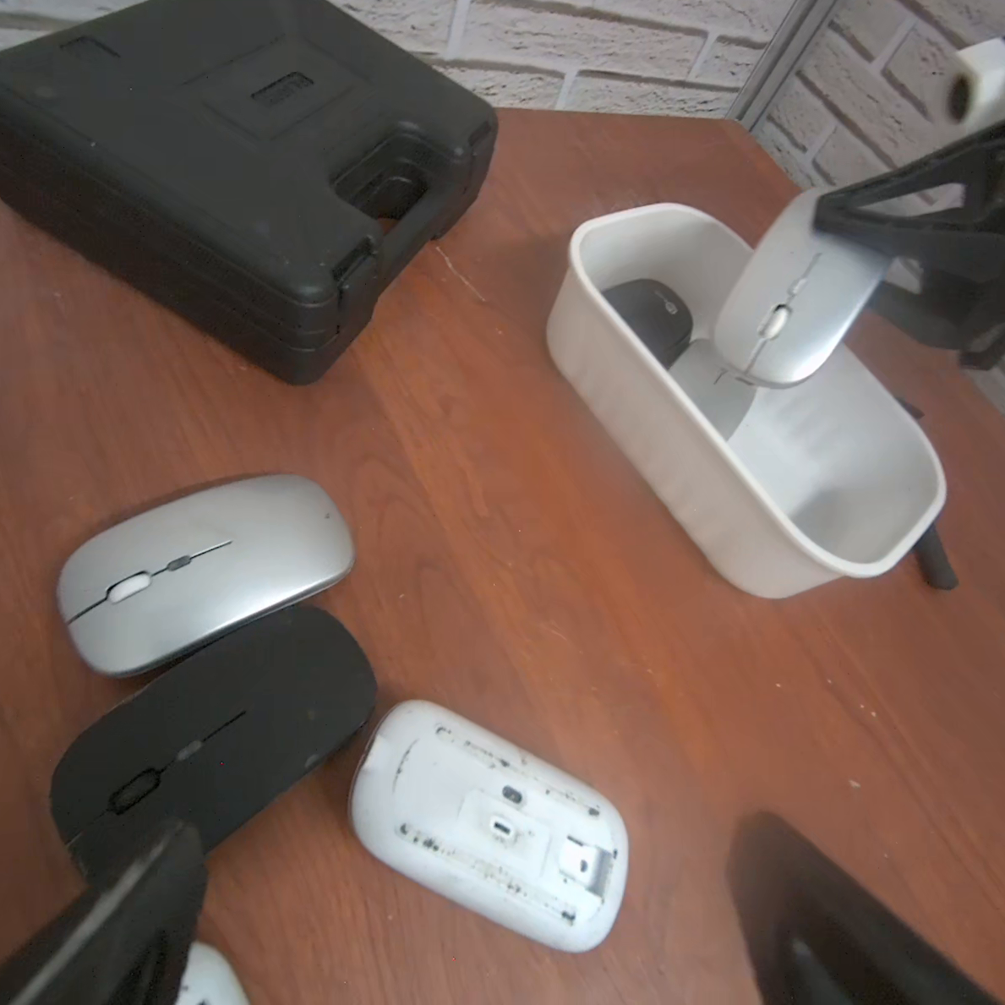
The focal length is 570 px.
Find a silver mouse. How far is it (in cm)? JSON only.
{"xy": [246, 545], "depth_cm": 23.0}
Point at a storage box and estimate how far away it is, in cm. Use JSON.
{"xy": [218, 136], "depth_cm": 27.6}
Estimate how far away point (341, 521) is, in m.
0.260
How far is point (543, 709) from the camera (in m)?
0.265
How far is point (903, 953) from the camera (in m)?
0.064
